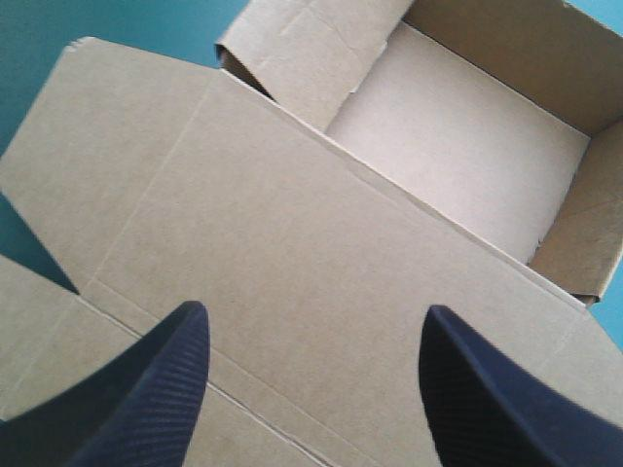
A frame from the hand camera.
### Is the camera more than 240mm away from the surface at column 310, row 422? Return a boolean.
true

### Tell me whether the surface at column 559, row 157 is closer to the camera than the surface at column 366, row 238. Return a boolean.
false

### Give the depth of the surface at column 42, row 203 relative to the camera. (Unit: mm) Use a full sentence.
The distance between the lens and the surface at column 42, row 203 is 335mm.

### Guess how far the surface at column 437, row 444 is from the lens. (Unit: mm) Use a full sentence.
The depth at the surface at column 437, row 444 is 109mm.

### Estimate, in the real 3D scene, the distance from the surface at column 42, row 203 to the surface at column 559, row 157. (Unit: mm) Use a full sentence.
distance from the surface at column 42, row 203 to the surface at column 559, row 157 is roughly 431mm

### Estimate the true distance between the surface at column 241, row 212 and the surface at column 366, row 238. (Unit: mm) Use a full sentence.
The distance separating the surface at column 241, row 212 and the surface at column 366, row 238 is roughly 85mm.

### is the camera less than 700mm away from the surface at column 241, row 212
Return a boolean.
true

### Would you say the surface at column 337, row 209 sits under 500mm away from the camera? Return a boolean.
true

